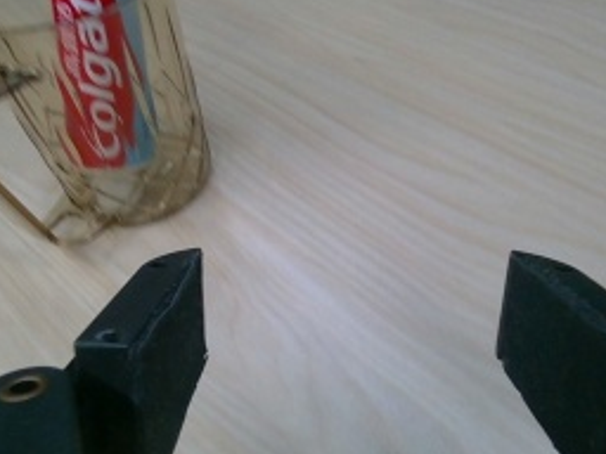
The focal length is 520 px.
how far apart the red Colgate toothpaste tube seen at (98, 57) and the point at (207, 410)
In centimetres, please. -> 13.1 centimetres
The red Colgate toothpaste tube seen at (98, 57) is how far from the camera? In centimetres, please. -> 18.1 centimetres
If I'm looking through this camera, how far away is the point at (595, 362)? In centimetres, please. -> 7.2 centimetres
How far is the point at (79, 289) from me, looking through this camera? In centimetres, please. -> 22.2 centimetres
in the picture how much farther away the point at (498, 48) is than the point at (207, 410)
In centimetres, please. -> 13.4 centimetres
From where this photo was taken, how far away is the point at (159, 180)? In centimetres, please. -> 23.0 centimetres
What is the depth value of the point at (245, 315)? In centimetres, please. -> 20.9 centimetres
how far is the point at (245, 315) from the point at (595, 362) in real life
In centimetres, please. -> 15.2 centimetres
